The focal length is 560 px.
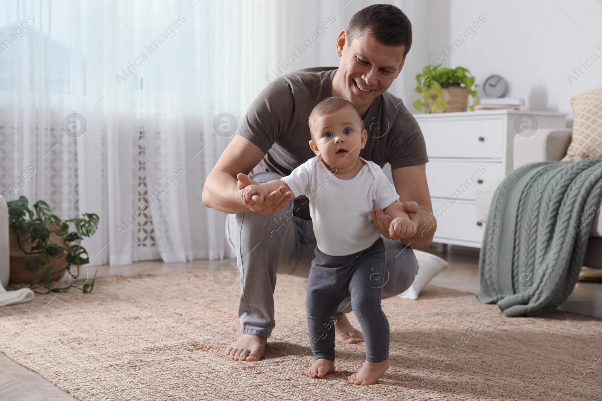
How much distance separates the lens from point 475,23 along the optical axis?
3.46 meters

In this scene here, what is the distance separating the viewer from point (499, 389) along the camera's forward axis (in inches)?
46.1

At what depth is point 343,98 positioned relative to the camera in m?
1.30

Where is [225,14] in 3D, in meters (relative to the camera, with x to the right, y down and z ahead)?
(-0.40, -0.98, 2.95)

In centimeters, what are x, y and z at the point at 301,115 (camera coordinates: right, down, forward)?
(0, -21, 139)

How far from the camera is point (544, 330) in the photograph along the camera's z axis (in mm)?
1676

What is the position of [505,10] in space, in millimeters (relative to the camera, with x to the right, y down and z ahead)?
(1191, -1111, 3268)

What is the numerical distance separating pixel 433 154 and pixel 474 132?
0.28 meters

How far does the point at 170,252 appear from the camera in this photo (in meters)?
2.88

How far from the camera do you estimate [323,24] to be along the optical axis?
323 centimetres

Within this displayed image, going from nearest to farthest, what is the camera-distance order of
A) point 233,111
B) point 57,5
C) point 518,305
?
point 518,305
point 57,5
point 233,111

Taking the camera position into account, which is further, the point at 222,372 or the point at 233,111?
the point at 233,111

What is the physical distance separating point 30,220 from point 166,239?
2.60 feet

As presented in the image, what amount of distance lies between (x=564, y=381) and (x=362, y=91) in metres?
0.79

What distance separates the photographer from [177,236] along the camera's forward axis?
2.88 meters

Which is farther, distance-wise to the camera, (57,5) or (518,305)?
(57,5)

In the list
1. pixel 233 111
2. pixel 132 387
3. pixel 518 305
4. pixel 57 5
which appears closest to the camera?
pixel 132 387

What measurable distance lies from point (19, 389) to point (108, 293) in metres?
0.94

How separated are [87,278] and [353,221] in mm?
1617

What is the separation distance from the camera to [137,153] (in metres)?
2.79

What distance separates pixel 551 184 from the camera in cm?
191

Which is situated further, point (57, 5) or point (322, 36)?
point (322, 36)

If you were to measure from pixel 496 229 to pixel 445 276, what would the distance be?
0.62m
